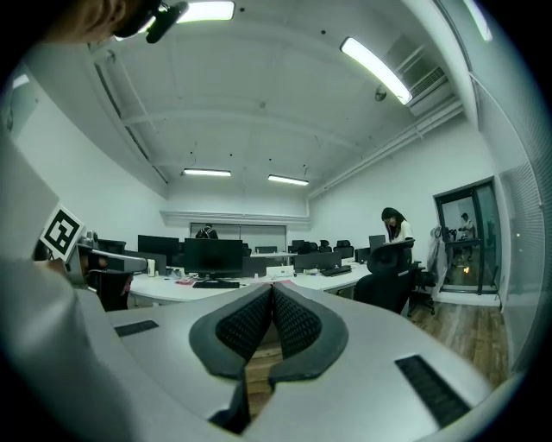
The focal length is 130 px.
Prompt: If I'm looking through this camera, how far away is the spot at pixel [323, 169]?
(A) 34.79m
(B) 8.05m
(C) 3.87m
(D) 16.74m
Response: C

Prompt: Find the depth of the spot at pixel [255, 146].
(A) 2.93m
(B) 1.36m
Response: A

Prompt: is the spot at pixel [322, 224] behind the spot at pixel [243, 148] depth-wise
(A) Yes
(B) No
Response: A

Prompt: Compute the depth of the spot at pixel [235, 283] in camera coordinates.
(A) 5.12m
(B) 1.18m
(C) 3.14m
(D) 1.92m
Response: B

Prompt: Quick one: depth of the spot at pixel [244, 113]?
(A) 1.09m
(B) 1.93m
Response: B

Prompt: What's the depth of the spot at pixel [342, 132] in this frame?
(A) 4.97m
(B) 2.40m
Response: B

